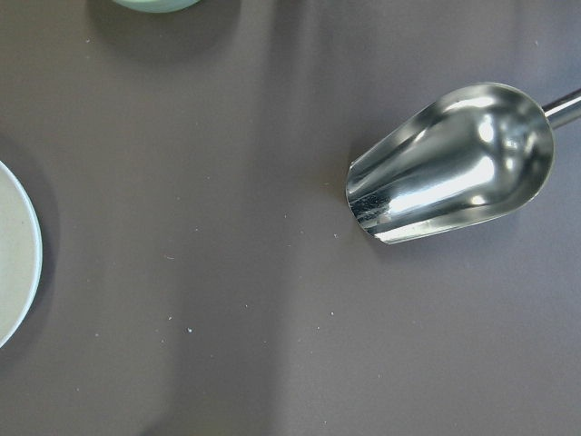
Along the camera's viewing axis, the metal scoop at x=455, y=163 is 30 centimeters out.
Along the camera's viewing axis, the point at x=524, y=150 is 29 centimeters out.
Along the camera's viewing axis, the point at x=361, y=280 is 34 centimeters out.
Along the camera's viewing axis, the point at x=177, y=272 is 35 centimeters out.
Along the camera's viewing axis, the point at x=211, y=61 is 35 centimeters out.
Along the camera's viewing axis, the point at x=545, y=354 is 33 centimeters out.
